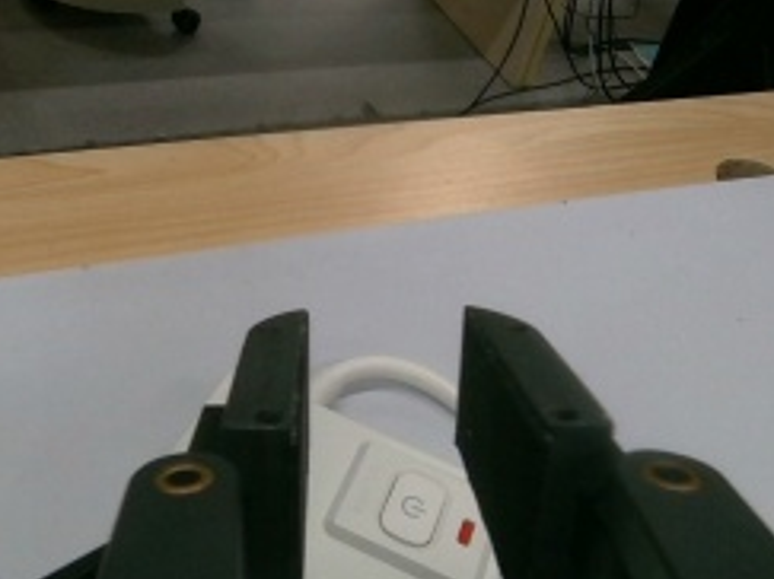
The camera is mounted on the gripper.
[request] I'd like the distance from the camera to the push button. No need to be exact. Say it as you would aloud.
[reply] Seventeen centimetres.
